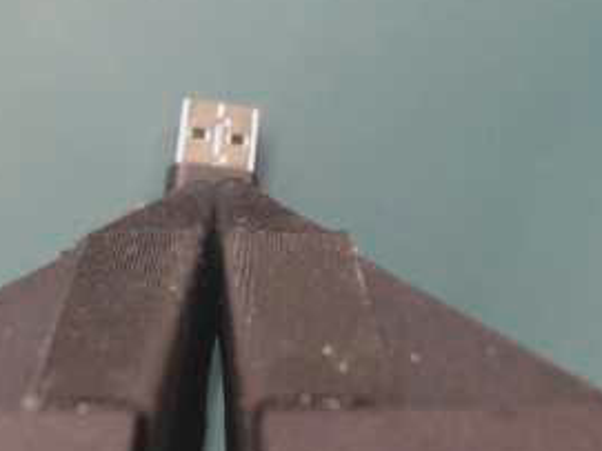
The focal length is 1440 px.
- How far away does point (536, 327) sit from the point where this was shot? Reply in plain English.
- From where the picture was taken, point (536, 327) is about 21.5 centimetres away.
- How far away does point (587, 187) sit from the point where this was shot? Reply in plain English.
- From where the picture was taken, point (587, 187) is about 23.0 centimetres away.
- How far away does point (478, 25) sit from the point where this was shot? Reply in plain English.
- From where the picture was taken, point (478, 25) is about 24.4 centimetres away.
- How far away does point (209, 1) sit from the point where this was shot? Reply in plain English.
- From where the picture was taken, point (209, 1) is about 23.6 centimetres away.
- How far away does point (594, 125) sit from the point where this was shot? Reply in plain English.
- From where the picture was taken, point (594, 125) is about 23.7 centimetres away.
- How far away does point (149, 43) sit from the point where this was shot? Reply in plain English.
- From where the picture was taken, point (149, 43) is about 22.9 centimetres away.
